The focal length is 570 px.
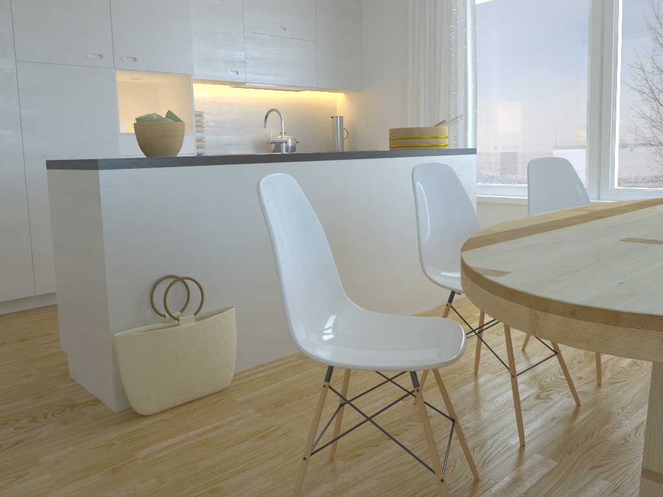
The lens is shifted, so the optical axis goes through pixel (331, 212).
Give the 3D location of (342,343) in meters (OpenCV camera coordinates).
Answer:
(0.03, 0.35, 1.50)

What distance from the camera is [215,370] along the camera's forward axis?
2.28 m

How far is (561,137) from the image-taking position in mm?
4399

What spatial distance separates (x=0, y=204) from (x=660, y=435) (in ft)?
11.6

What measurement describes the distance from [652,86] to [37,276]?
13.9 feet

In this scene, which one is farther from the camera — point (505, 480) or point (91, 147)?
point (91, 147)

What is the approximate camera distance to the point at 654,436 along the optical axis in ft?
3.95

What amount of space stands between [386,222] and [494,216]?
1966 millimetres

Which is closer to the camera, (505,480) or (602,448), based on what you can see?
(505,480)

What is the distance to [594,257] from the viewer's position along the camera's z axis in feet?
3.82

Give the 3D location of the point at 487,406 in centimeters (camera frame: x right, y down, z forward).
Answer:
(58, 72, 212)

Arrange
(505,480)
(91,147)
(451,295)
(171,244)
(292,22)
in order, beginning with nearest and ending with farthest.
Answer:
(505,480)
(451,295)
(171,244)
(91,147)
(292,22)

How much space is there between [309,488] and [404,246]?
1.77 meters

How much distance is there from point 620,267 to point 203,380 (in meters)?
1.66

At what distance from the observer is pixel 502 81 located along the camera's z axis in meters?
4.72

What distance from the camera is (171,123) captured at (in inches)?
90.7

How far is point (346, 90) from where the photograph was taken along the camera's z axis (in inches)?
226

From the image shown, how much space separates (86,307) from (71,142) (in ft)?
5.87

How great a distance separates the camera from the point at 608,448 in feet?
5.92

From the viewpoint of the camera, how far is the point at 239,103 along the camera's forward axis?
524 centimetres

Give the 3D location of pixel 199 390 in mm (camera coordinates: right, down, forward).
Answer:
(-514, 695, 2235)

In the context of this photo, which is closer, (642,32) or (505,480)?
(505,480)

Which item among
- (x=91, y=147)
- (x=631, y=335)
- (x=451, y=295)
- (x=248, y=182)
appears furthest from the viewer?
(x=91, y=147)
